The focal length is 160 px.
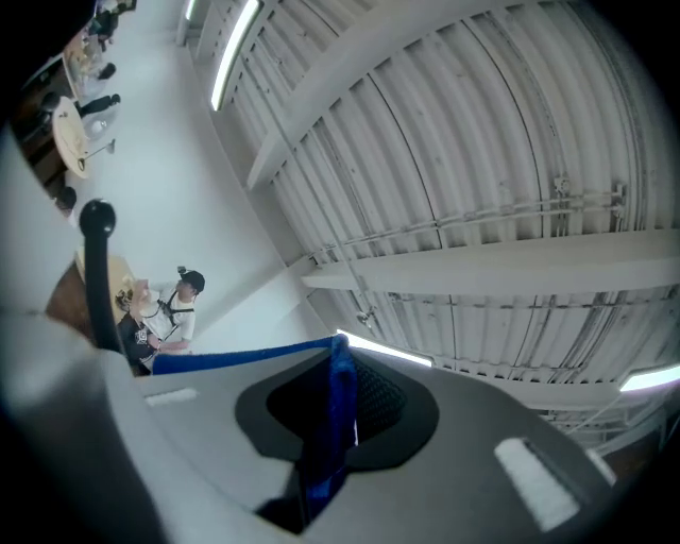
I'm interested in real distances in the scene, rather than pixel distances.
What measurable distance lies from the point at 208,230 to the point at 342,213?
1733 mm

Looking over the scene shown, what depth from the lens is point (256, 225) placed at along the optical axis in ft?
6.814

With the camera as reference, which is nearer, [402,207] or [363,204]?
[402,207]

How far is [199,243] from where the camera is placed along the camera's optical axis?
1.629 metres

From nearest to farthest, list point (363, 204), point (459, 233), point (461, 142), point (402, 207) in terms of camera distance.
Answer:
point (461, 142) → point (459, 233) → point (402, 207) → point (363, 204)

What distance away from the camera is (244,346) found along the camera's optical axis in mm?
1837

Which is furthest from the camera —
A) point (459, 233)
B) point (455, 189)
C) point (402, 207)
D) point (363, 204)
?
point (363, 204)

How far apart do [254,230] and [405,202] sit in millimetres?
1952

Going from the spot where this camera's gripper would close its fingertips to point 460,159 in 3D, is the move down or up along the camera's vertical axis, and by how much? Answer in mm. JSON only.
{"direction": "up", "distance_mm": 740}

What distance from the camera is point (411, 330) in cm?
196.1

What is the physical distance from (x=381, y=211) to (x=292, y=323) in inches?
83.42

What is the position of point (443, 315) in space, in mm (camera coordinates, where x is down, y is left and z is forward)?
(475, -1054, 1488)

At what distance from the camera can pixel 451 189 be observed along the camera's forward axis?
35.32 inches

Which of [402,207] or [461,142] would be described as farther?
[402,207]

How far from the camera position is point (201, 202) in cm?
160.4

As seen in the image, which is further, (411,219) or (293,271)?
(293,271)

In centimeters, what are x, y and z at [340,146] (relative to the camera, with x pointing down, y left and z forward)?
(-107.4, 1.9, 119.4)

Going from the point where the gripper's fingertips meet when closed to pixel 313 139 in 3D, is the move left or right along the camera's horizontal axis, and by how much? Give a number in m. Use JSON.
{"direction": "left", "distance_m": 0.267}

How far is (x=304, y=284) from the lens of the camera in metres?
2.427

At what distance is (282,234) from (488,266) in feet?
7.911

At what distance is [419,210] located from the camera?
1125 millimetres

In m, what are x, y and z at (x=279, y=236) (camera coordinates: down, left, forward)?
(-0.498, 0.938, 2.285)

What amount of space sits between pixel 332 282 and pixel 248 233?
1.365 metres

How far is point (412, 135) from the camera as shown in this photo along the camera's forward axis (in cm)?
83.9

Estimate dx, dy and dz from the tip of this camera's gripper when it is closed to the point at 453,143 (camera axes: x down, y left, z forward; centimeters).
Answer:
(-83.2, -69.0, 61.7)

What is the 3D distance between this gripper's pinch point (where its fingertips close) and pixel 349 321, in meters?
2.991

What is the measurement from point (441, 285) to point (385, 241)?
2.252 feet
